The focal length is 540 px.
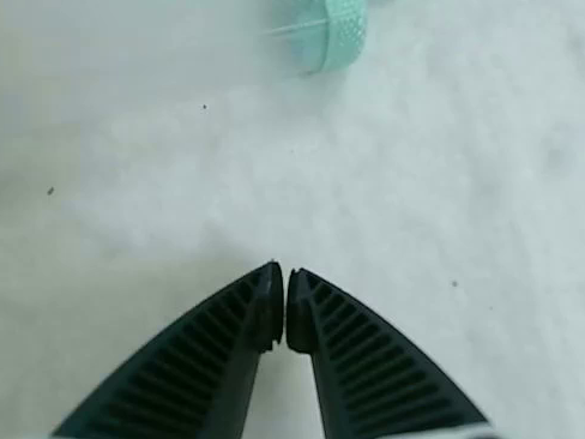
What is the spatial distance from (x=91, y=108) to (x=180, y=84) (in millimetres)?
28

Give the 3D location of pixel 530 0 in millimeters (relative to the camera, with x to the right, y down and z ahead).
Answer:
(81, -74, 183)

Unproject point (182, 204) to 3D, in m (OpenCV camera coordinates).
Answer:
(-0.033, -0.005, 0.165)

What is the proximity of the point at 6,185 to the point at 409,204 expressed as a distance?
123 mm

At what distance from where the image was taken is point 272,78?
169 mm

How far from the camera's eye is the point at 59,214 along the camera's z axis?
16.4cm

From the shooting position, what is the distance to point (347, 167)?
0.170m

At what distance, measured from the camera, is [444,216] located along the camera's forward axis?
0.567 feet

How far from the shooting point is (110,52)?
0.547 feet

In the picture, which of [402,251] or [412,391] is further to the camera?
[402,251]

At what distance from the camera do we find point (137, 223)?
0.164 meters

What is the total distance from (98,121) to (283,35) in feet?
0.203

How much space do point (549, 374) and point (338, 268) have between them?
2.94 inches

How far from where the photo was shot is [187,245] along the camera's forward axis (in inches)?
6.46

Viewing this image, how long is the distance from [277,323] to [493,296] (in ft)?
0.259

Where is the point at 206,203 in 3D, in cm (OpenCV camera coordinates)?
(-2.6, -0.5, 16.6)

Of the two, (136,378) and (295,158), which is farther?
(295,158)

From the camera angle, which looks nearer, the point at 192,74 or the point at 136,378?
the point at 136,378

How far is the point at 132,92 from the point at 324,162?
0.062 metres

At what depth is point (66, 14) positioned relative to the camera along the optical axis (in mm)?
167

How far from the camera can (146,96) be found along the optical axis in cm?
16.7
